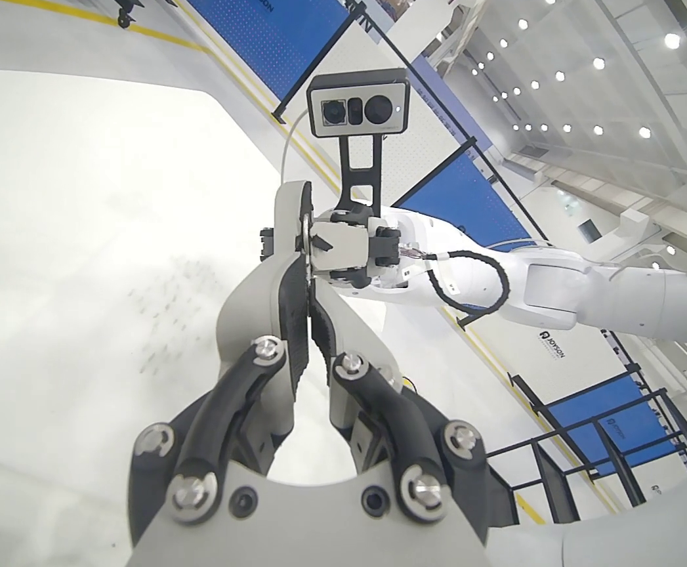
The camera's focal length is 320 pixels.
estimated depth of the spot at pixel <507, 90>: 601.0 centimetres
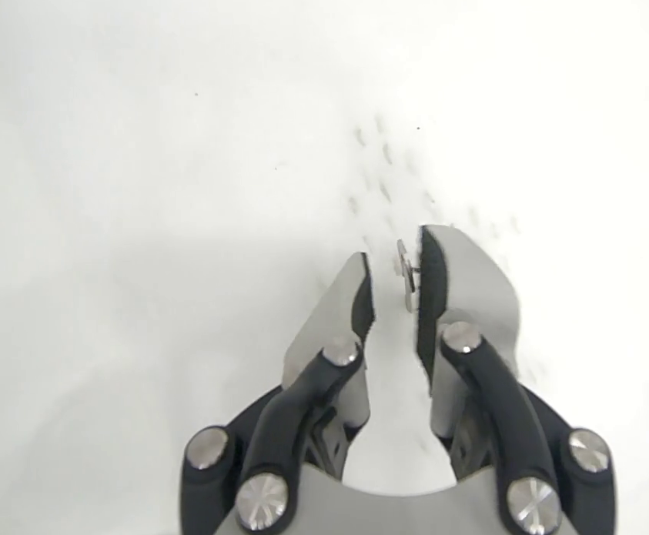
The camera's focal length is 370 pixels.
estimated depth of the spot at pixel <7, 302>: 13.7 centimetres
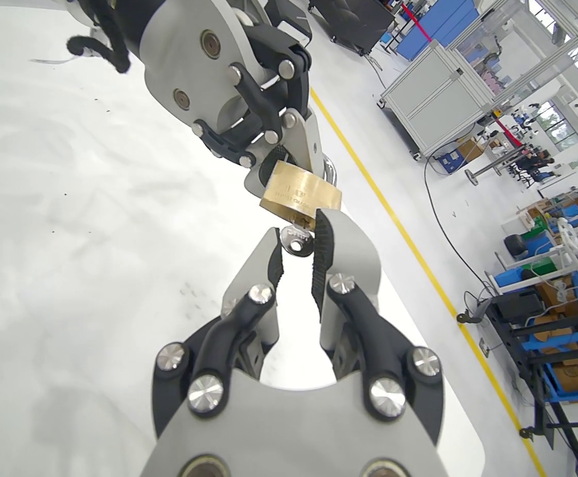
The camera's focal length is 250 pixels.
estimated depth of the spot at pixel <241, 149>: 14.7 centimetres
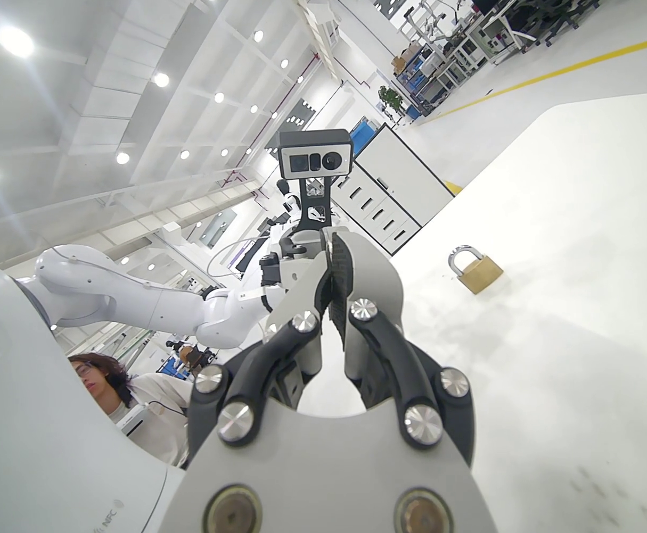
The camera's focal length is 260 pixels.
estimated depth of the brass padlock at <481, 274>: 30.7 centimetres
